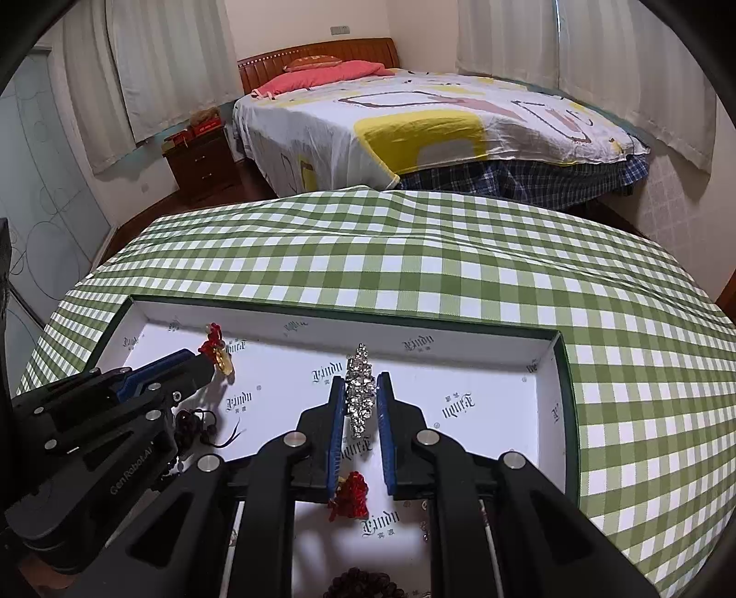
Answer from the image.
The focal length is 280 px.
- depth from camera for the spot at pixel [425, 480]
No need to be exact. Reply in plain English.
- The camera sees the spot at pixel [425, 480] at a depth of 0.06 metres.
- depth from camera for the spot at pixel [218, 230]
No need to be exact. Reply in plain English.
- The camera sees the spot at pixel [218, 230] at a depth of 0.30 metres.
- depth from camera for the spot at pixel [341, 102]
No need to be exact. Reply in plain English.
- The camera sees the spot at pixel [341, 102] at a depth of 0.46 metres.
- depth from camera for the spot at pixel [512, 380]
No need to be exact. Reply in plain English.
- The camera sees the spot at pixel [512, 380] at a depth of 0.14 metres.
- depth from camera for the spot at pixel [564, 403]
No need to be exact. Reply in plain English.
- The camera sees the spot at pixel [564, 403] at a depth of 0.10 metres.
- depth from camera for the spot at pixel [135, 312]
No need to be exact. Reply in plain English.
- The camera sees the spot at pixel [135, 312] at a depth of 0.20 metres.
